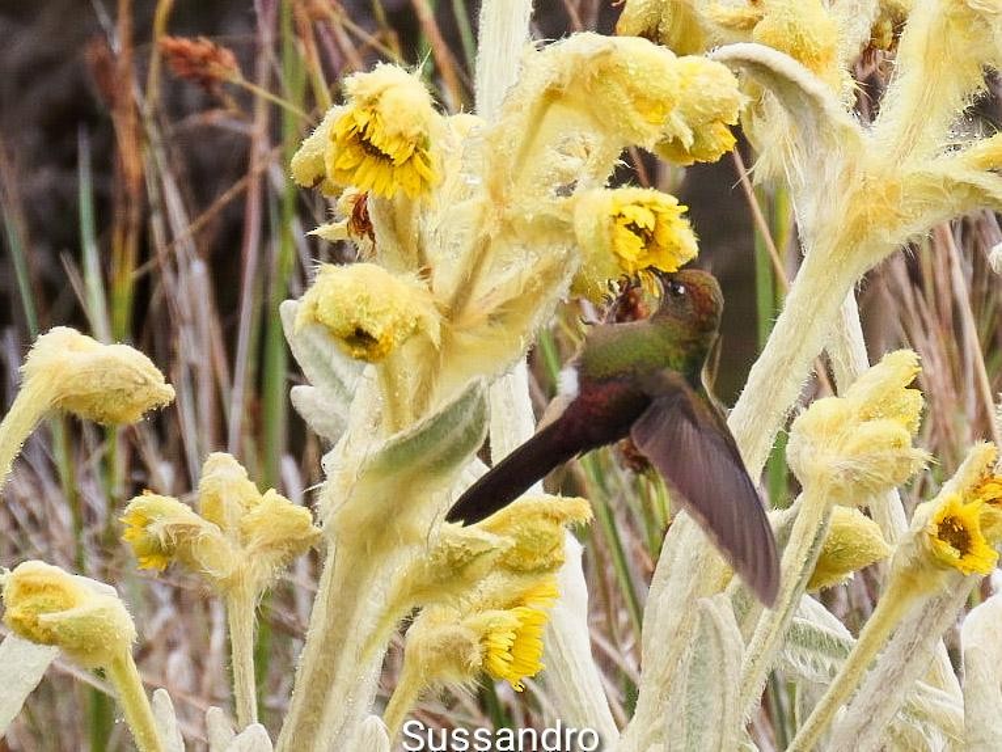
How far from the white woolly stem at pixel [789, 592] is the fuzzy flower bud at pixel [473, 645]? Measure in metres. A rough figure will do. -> That's roughly 0.10 m.
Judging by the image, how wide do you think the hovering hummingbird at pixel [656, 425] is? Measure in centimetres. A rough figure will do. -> I'd estimate 9 cm.
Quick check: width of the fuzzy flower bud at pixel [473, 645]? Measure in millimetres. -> About 33 mm.
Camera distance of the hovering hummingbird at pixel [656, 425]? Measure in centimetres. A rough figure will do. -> The hovering hummingbird at pixel [656, 425] sits about 81 cm away.
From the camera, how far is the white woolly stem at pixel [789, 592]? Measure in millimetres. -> Somewhere near 773 mm.
